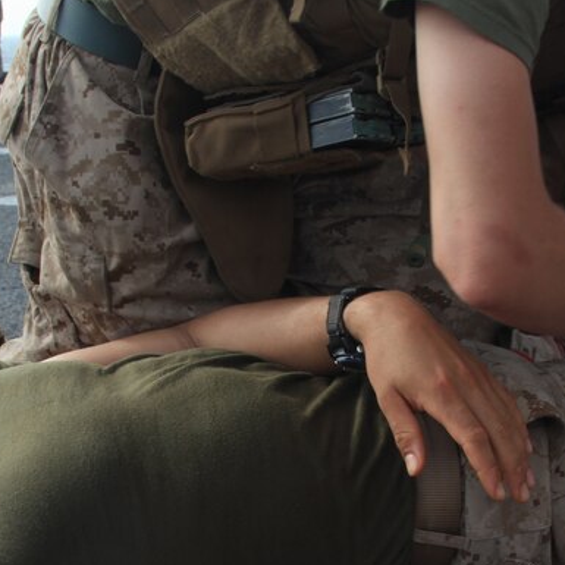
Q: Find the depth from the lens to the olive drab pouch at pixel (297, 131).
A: 132.2 cm
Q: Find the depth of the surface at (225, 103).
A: 137.0 cm
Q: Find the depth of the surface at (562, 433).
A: 125.6 cm
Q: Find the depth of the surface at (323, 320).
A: 128.9 cm
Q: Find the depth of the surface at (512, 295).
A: 111.6 cm
